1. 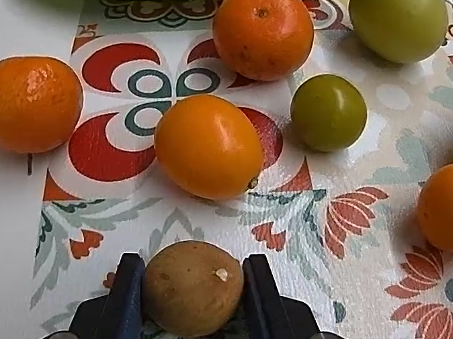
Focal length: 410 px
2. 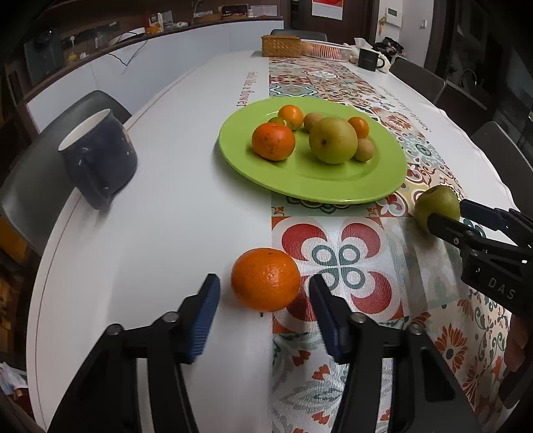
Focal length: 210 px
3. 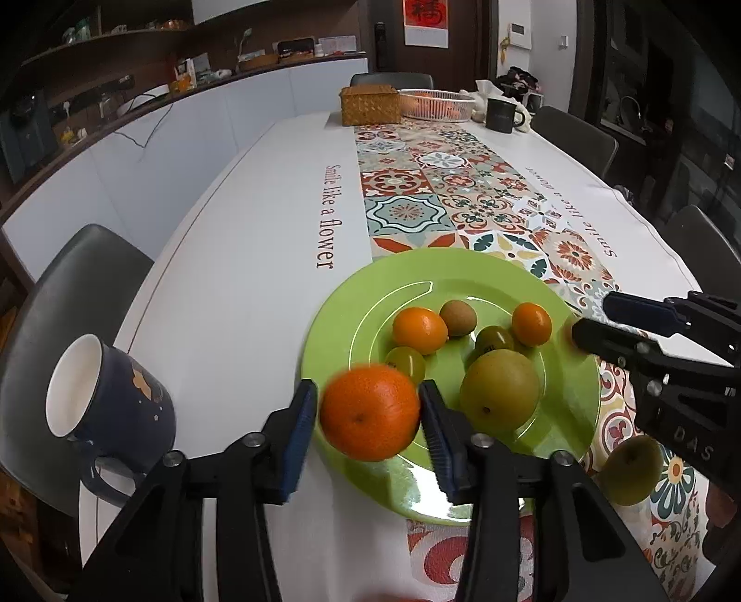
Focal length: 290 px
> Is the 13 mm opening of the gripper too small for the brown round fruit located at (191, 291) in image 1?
Yep
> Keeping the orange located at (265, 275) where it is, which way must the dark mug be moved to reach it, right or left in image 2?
Right
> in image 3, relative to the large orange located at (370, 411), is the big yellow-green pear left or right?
Right
